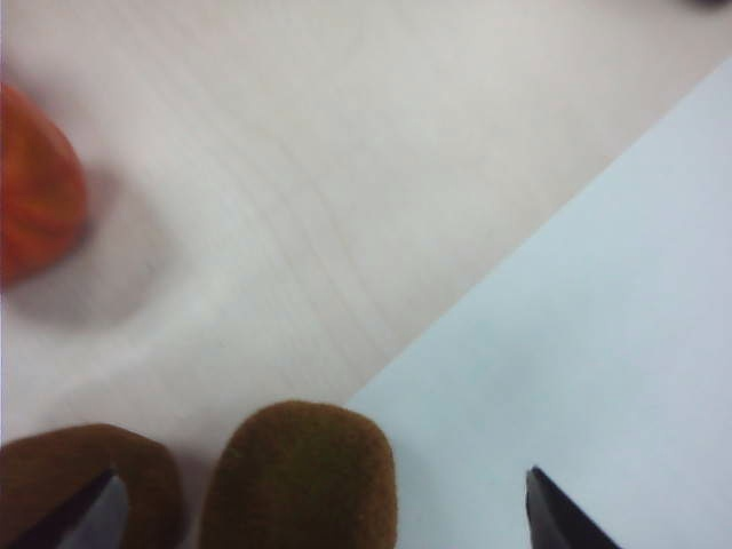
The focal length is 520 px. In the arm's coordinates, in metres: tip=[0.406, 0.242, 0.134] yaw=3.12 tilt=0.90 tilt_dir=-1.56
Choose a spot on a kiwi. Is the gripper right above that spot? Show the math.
Kiwi: at (303, 480)
Where the gripper would land: (349, 471)
Gap right in the picture ~ -0.012 m
Gap up in the picture ~ -0.002 m
Picture right, in the arm's axes = (cos(yaw), sin(yaw)) = (cos(3.12), sin(3.12)) = (-1.000, 0.022)
Picture up, in the arm's axes = (-sin(yaw), cos(yaw)) = (-0.022, -1.000)
Move = gap right * picture right + gap up * picture up = -0.012 * (-1.000, 0.022) + (-0.002) * (-0.022, -1.000) = (0.012, 0.002) m
Goal = tip + move = (0.406, 0.242) + (0.012, 0.002) = (0.418, 0.244) m
Distance to move = sqrt(0.012**2 + 0.002**2) = 0.012 m
Lined up (within 0.02 m)? 0.012 < 0.02, so yes
